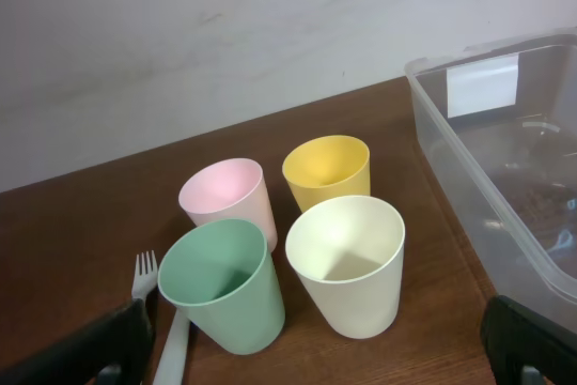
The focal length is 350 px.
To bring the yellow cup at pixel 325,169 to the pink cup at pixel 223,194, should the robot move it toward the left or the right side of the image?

left

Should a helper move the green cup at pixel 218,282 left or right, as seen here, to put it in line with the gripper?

right

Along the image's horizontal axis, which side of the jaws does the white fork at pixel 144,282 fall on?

left

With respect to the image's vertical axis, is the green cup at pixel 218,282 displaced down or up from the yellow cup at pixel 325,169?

down

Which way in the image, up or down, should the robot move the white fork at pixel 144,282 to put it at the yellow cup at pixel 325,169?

up

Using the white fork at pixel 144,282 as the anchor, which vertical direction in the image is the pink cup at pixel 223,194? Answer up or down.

up

